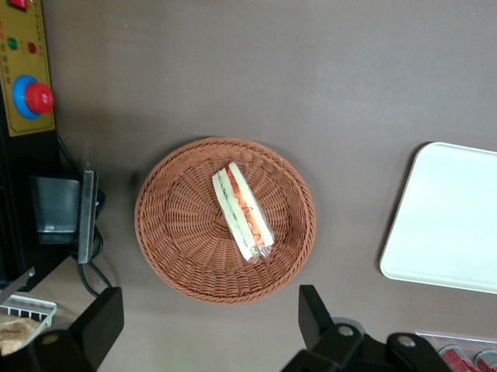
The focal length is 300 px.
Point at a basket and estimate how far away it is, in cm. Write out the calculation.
Position in the image: (175, 225)
Opposite edges: (134, 220), (314, 220)
Apparent size = 314 − 134 = 180 px
True size ≈ 29.1 cm
Distance from the camera = focal length × true size ÷ apparent size = 300 × 29.1 ÷ 180 = 48.5 cm
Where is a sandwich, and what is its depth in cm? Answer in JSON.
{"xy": [243, 211], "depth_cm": 44.2}
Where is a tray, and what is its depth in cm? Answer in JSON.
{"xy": [450, 225], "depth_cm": 55.1}
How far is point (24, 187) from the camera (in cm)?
42.4
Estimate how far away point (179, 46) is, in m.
0.461
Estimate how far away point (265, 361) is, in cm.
64.8
